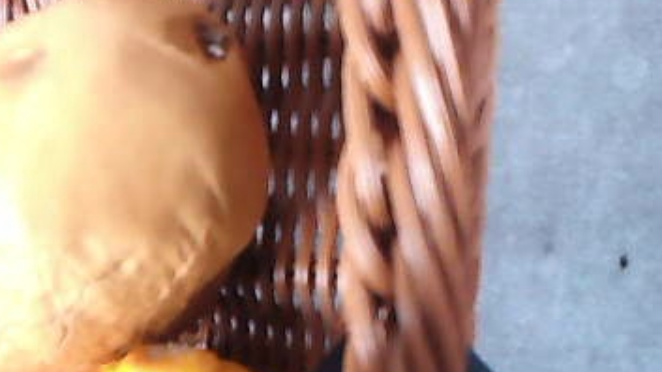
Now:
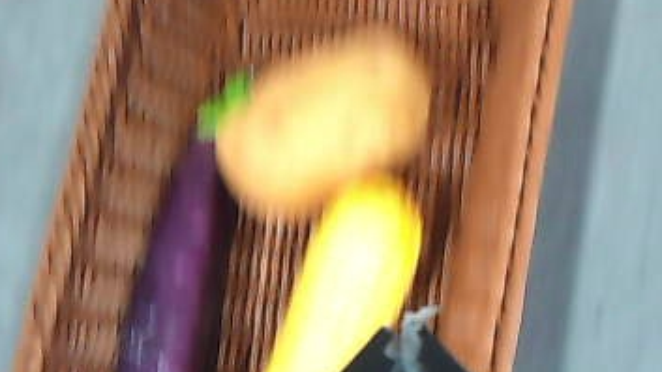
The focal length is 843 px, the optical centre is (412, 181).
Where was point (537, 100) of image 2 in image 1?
out of view
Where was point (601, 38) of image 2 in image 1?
out of view
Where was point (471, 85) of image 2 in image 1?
out of view
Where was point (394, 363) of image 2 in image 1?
on the gripper
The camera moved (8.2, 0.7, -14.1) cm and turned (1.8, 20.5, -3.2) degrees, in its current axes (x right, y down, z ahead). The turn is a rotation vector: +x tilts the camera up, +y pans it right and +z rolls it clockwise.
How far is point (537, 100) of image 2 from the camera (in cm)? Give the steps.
In image 1: out of view, so can't triangulate
Depth ≈ 33.8 cm
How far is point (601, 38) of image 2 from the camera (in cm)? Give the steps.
In image 1: out of view, so can't triangulate
Depth ≈ 39.8 cm
